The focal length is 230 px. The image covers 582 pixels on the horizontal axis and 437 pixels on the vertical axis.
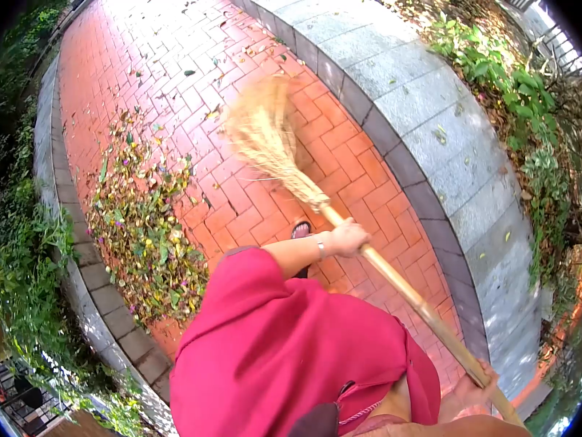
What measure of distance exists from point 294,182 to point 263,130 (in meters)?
0.348

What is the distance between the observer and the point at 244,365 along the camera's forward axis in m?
0.136

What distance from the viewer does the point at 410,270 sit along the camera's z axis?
1.161 m

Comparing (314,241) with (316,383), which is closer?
(316,383)

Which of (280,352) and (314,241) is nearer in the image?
(280,352)

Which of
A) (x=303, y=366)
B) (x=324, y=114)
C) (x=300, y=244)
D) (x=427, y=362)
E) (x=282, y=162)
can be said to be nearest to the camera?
(x=303, y=366)

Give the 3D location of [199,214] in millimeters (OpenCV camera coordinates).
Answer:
(-514, -25, 1189)

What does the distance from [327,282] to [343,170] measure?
1.990 ft

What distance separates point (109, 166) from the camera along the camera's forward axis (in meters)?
1.243

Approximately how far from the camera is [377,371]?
0.552 ft

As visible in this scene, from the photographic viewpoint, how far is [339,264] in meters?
1.165

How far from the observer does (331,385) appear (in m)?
0.146

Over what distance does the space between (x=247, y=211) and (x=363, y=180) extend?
0.631 metres

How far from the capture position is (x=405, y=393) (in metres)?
0.169

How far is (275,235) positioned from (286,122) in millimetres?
566

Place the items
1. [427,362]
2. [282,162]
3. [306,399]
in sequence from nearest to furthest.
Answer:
[306,399] → [427,362] → [282,162]

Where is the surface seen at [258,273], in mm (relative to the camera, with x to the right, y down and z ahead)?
(-38, 65, 256)

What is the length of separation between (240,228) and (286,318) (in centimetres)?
100.5

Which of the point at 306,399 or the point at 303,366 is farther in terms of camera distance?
the point at 303,366

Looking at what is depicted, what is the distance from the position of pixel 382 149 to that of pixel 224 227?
93.9 centimetres

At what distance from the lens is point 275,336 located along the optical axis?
167mm

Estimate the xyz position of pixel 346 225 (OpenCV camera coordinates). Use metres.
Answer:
(0.128, 0.015, 0.503)

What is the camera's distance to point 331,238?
45.2 cm
